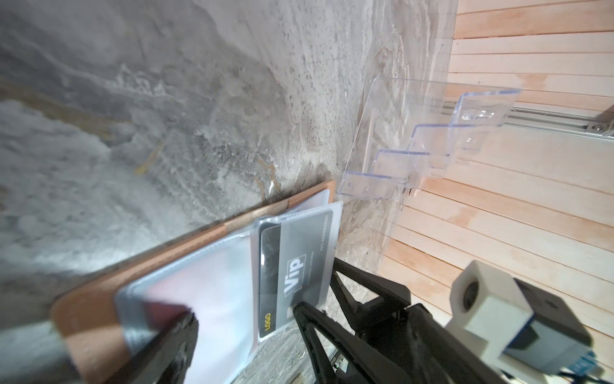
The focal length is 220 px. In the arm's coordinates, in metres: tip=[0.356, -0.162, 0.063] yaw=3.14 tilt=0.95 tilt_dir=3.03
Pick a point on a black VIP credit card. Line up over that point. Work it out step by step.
Black VIP credit card: pixel (295, 242)
Going straight down, the gripper lands at: (234, 268)
Offset right in the picture ~ 0.037 m
Offset up in the picture ~ -0.002 m
Picture right, in the arm's axes = (cos(yaw), sin(yaw)) = (cos(3.14), sin(3.14)) = (-1.000, 0.002)
Picture up, in the arm's axes = (-sin(yaw), cos(yaw)) = (-0.002, -1.000)
Move = offset right * picture right + offset up * picture up = 0.037 * (-1.000, 0.002) + (-0.002) * (-0.002, -1.000) = (-0.037, 0.002) m
Target = tip + move = (0.356, -0.162) + (-0.037, 0.002) = (0.319, -0.160) m
Distance to move = sqrt((-0.037)**2 + 0.002**2) = 0.037 m
Lined up already (within 0.02 m)? 0.037 >= 0.02, so no
